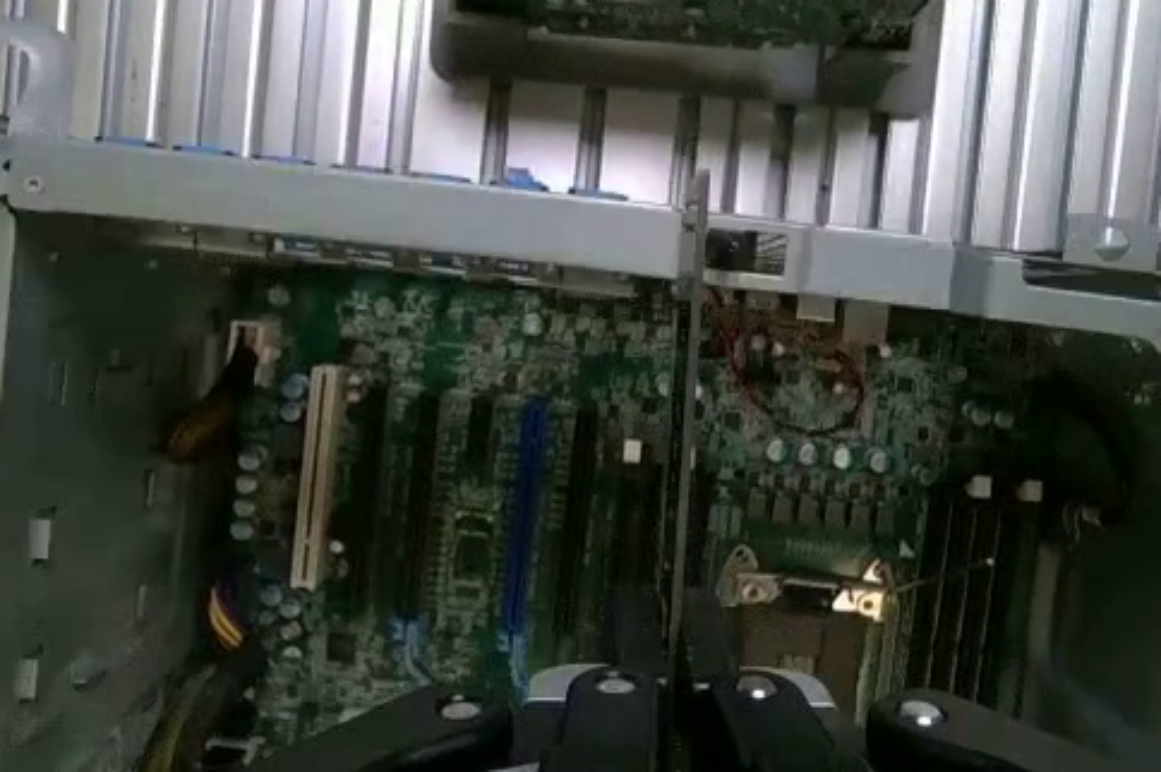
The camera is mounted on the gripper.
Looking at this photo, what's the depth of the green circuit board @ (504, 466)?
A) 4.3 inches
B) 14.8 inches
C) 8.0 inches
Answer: B
